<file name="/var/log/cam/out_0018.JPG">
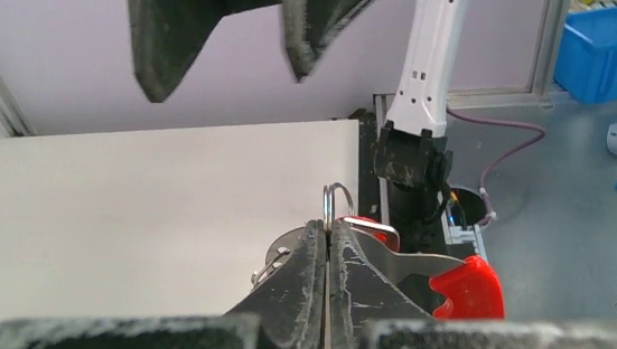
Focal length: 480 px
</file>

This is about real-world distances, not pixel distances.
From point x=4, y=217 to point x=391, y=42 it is 0.69m.
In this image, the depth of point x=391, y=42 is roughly 0.82m.
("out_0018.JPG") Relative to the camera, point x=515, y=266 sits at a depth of 0.58m.
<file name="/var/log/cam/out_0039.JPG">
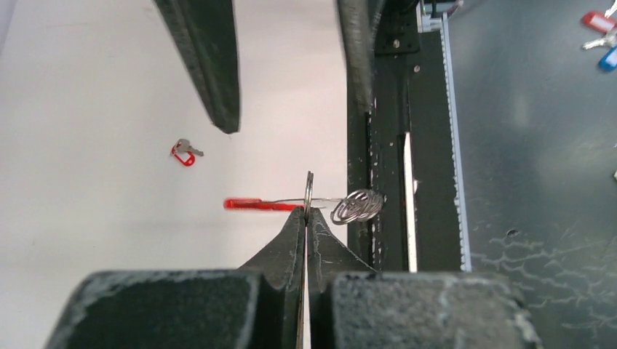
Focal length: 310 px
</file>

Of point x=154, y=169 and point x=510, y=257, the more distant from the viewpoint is point x=154, y=169.
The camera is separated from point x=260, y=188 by 0.49m.
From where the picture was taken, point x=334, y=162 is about 0.48m away.
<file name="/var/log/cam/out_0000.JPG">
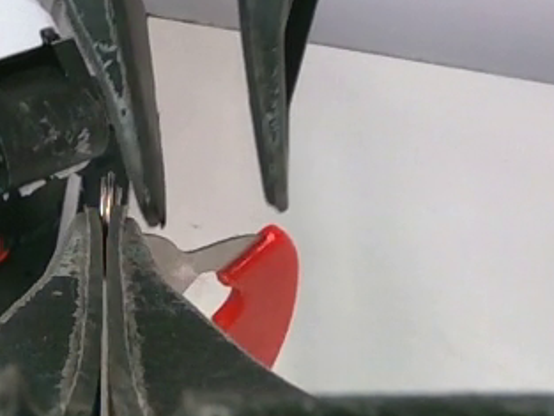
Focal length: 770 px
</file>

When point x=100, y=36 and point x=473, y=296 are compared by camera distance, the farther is point x=473, y=296.
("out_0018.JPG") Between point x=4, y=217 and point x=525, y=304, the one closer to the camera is point x=525, y=304.
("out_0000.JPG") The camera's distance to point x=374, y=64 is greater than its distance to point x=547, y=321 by 0.13m.
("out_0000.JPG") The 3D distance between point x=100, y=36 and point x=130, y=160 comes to 0.03m.
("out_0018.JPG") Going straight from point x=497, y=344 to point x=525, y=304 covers 0.57m.
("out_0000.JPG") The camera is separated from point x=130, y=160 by 0.17m.
